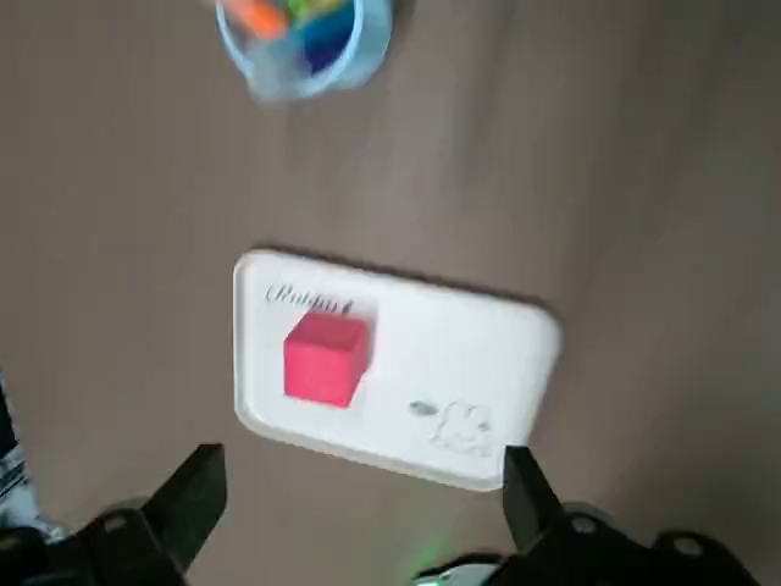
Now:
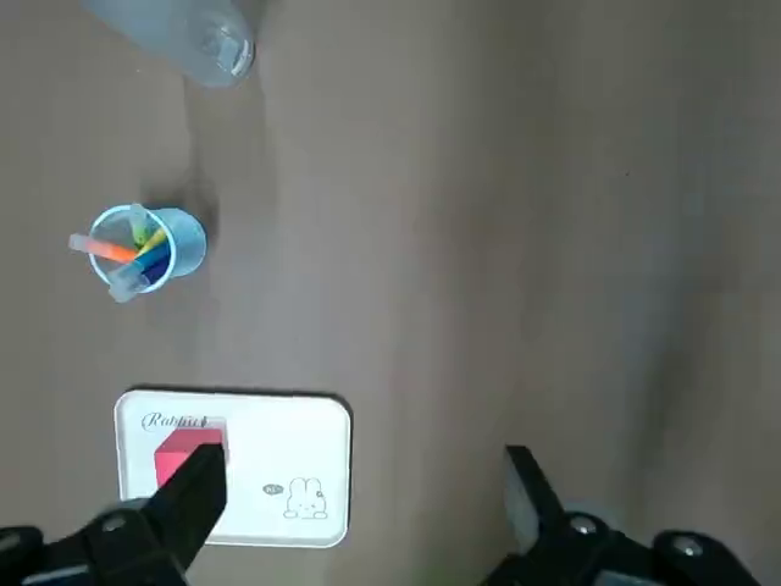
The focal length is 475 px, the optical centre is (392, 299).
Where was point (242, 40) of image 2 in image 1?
out of view
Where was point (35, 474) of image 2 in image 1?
[141, 334]
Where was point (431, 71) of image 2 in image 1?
out of view
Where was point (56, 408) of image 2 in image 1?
[164, 259]
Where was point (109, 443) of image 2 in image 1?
[224, 314]
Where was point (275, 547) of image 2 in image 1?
[411, 474]
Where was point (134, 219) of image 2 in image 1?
out of view
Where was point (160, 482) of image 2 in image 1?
[288, 380]
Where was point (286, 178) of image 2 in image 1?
out of view
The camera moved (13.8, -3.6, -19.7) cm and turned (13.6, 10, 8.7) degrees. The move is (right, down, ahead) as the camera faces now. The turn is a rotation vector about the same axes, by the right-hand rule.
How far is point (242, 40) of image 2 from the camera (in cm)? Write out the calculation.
In image 1: out of view, so can't triangulate
Depth ≈ 51.0 cm
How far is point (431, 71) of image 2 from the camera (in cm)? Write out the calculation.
In image 1: out of view, so can't triangulate
Depth ≈ 54.4 cm
